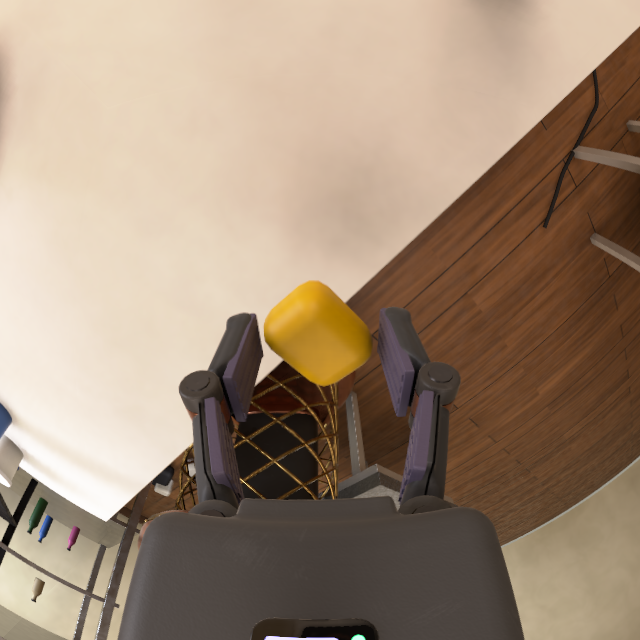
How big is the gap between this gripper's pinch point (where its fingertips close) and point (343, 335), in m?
0.01

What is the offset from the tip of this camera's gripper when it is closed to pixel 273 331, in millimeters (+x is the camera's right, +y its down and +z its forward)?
(-19, -7, -9)

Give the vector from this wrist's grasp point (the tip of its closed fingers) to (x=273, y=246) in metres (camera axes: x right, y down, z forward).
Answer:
(-0.031, -0.062, 0.071)

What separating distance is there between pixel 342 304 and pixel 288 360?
0.03m

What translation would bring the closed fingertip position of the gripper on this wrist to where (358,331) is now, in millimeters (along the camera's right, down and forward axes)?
(16, -7, -6)

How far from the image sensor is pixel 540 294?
3.510 ft

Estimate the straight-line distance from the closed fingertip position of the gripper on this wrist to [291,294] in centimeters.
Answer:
2.6

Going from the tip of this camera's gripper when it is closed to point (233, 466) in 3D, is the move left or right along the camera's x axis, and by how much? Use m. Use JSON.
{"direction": "left", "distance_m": 0.026}

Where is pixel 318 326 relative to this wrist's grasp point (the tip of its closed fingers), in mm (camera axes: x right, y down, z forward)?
(0, -10, -14)

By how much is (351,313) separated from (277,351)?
3.5cm

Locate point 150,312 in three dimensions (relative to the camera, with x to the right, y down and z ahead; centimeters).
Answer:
(-13.9, -0.6, 23.3)

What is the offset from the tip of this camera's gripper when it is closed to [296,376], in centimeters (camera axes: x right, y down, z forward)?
(-5.6, 12.3, 60.8)

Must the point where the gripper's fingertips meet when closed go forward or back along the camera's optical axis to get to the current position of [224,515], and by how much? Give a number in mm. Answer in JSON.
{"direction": "back", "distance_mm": 76}

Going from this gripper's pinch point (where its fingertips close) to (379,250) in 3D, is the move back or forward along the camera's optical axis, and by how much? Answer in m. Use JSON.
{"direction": "forward", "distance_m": 0.073}

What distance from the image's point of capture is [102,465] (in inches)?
14.69

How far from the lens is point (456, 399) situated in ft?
4.46

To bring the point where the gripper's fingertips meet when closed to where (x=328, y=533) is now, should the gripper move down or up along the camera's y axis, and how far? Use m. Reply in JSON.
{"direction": "down", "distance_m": 0.025}

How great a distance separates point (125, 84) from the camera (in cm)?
14.1

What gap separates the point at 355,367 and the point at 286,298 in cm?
4.2

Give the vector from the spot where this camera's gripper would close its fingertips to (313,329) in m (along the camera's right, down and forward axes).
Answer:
(-0.002, -0.008, -0.013)
